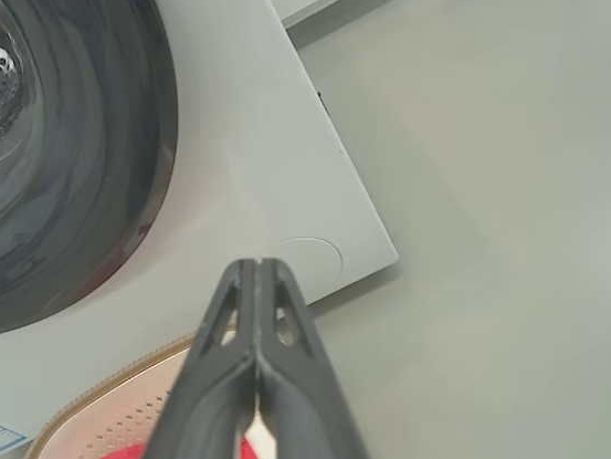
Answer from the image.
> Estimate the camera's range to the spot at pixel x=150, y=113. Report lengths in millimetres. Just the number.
424
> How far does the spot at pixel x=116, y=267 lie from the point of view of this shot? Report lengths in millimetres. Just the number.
492
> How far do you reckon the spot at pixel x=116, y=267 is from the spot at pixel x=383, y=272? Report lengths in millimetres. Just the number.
329
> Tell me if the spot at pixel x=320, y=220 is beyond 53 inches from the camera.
No
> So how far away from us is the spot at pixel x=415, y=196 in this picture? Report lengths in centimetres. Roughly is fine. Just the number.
74
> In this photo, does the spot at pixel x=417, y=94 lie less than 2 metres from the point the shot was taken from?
Yes
